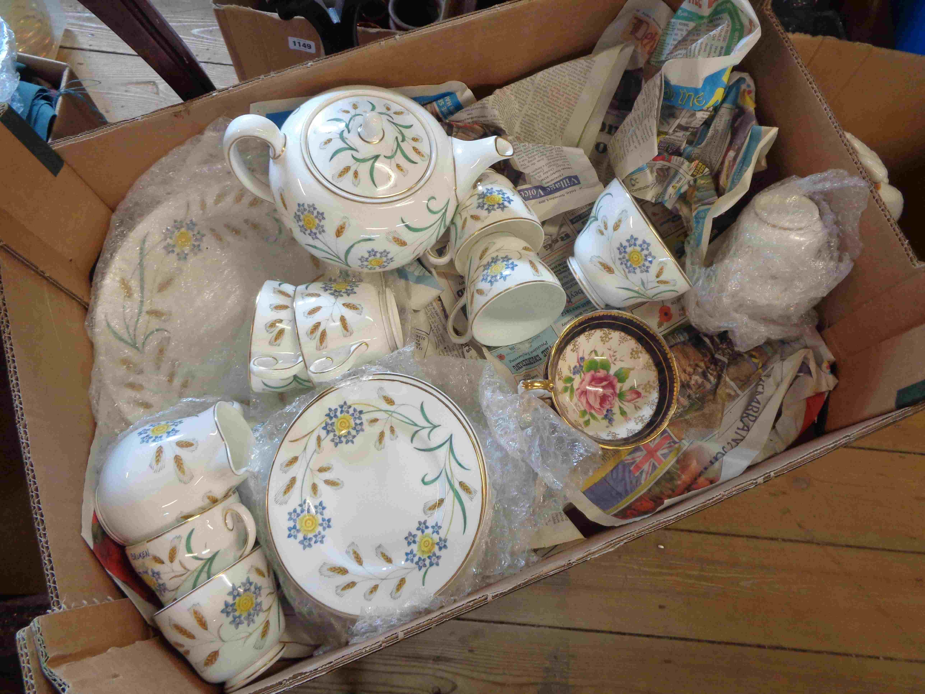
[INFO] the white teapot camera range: 488 mm
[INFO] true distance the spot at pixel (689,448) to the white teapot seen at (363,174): 406 mm
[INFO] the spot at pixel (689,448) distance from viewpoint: 636 mm
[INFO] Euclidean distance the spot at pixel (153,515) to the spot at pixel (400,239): 277 mm
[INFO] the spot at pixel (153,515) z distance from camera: 475 mm
